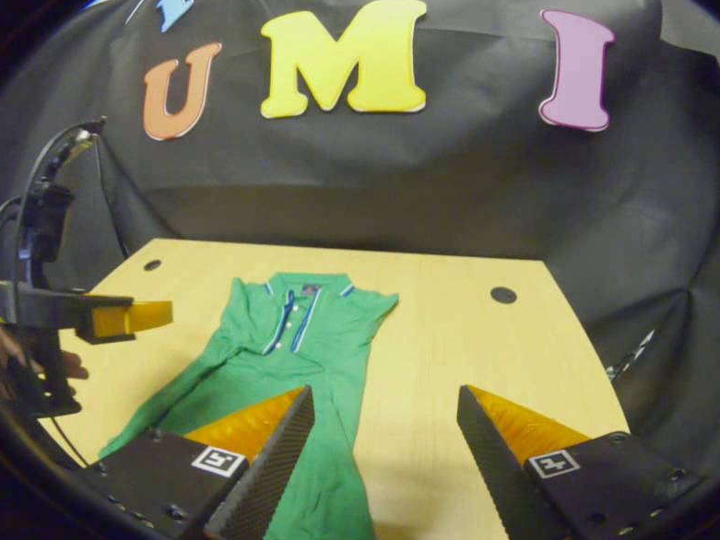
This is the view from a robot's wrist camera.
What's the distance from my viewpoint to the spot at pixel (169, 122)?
0.591 m

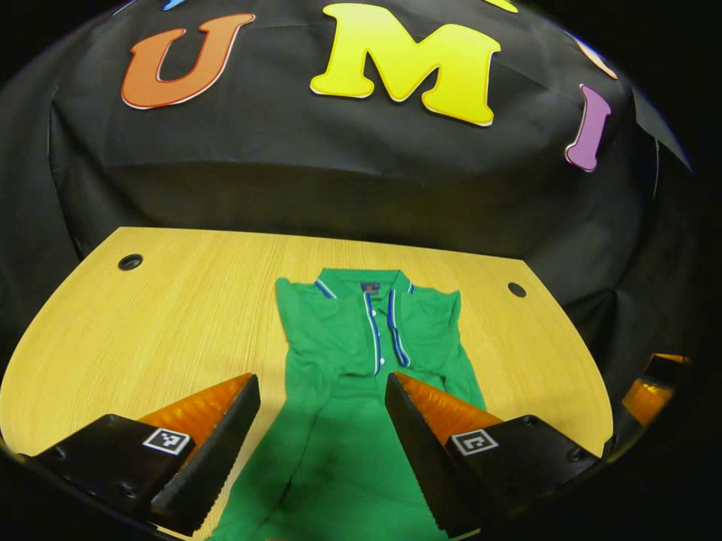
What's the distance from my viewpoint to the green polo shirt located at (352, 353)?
0.293 m

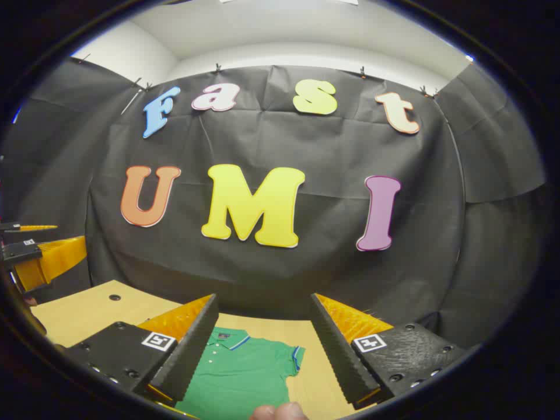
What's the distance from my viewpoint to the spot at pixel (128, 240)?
0.635 m

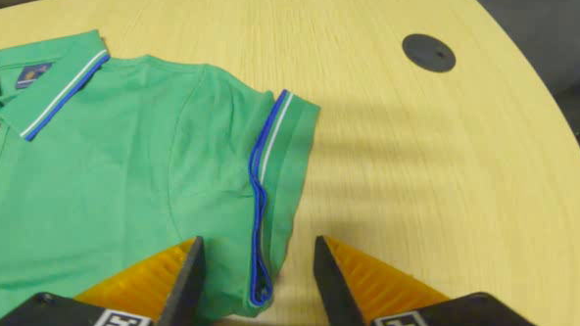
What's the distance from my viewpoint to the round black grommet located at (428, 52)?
0.248 m

